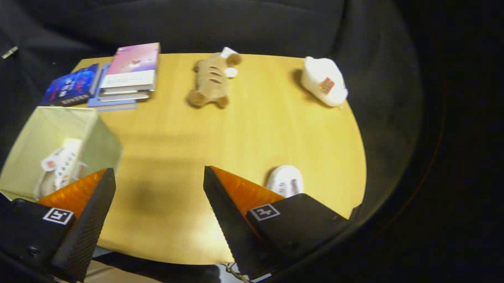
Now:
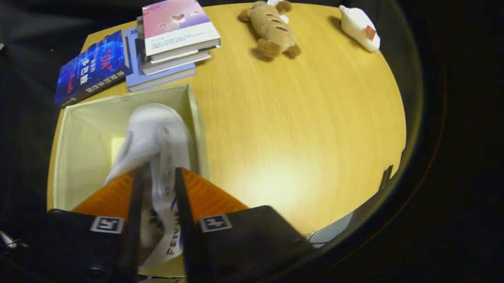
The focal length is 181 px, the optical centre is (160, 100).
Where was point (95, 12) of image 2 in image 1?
[92, 42]
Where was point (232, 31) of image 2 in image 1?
[181, 78]
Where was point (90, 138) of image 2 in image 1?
[44, 132]
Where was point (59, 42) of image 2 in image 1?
[61, 58]
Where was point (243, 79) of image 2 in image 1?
[167, 119]
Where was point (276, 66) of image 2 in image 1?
[202, 113]
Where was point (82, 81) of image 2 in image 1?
[61, 94]
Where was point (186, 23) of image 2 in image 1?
[137, 68]
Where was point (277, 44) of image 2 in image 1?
[203, 95]
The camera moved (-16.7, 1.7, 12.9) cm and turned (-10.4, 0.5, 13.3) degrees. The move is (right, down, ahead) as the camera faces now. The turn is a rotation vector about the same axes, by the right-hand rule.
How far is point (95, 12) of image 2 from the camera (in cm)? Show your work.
Match in image 1: (92, 42)
Lens distortion: too large to triangulate
Depth ≈ 59.5 cm
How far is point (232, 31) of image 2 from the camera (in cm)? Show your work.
Match in image 1: (181, 78)
Lens distortion: too large to triangulate
Depth ≈ 45.1 cm
